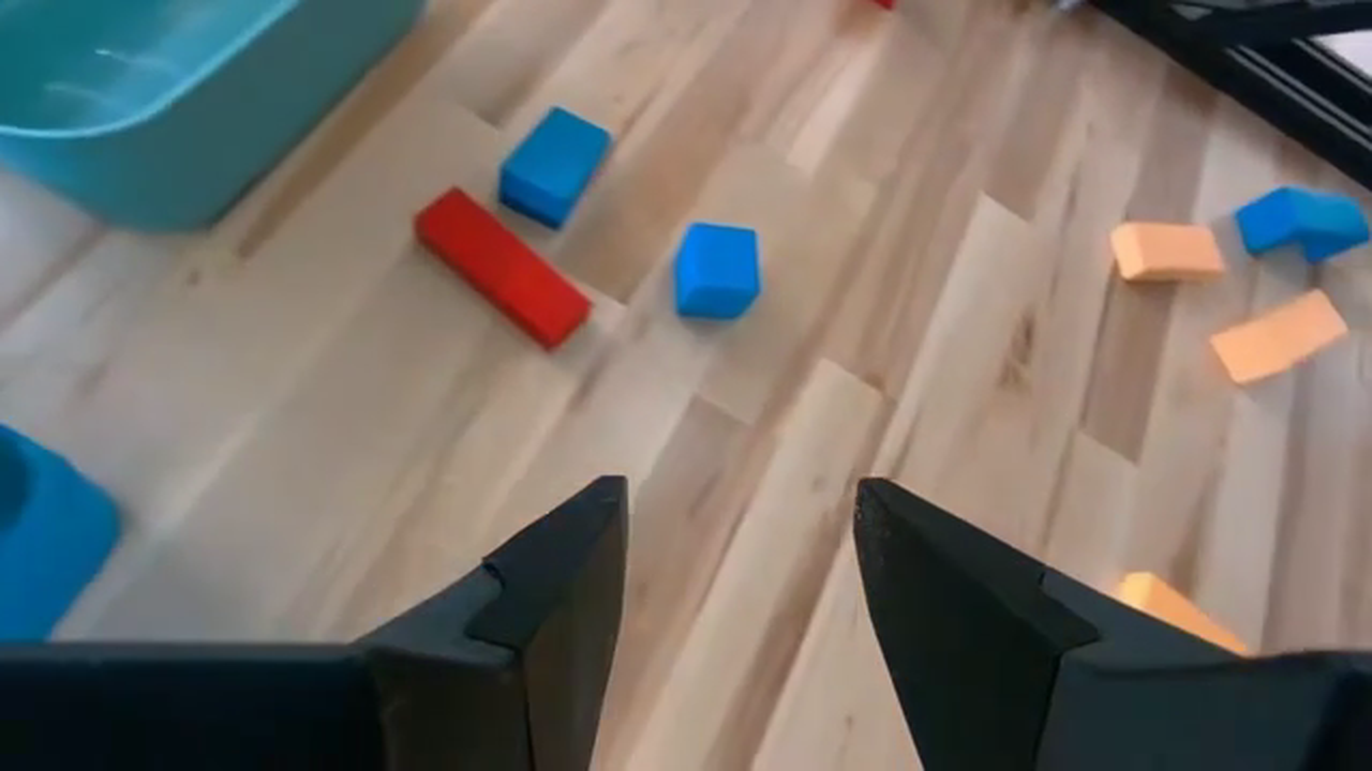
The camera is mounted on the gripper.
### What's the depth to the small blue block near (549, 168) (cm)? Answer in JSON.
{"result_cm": 29.3}

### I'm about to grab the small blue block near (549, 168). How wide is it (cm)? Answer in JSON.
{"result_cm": 3.3}

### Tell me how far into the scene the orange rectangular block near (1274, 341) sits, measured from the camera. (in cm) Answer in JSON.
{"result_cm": 37.1}

